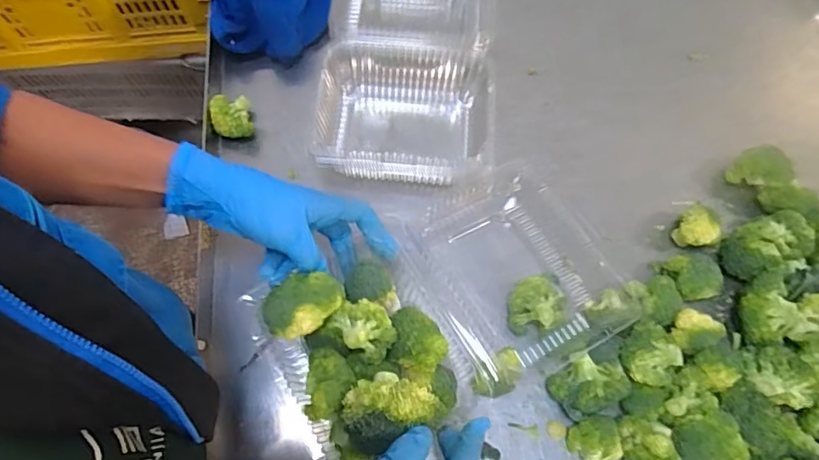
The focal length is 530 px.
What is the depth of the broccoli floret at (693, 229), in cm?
51.8
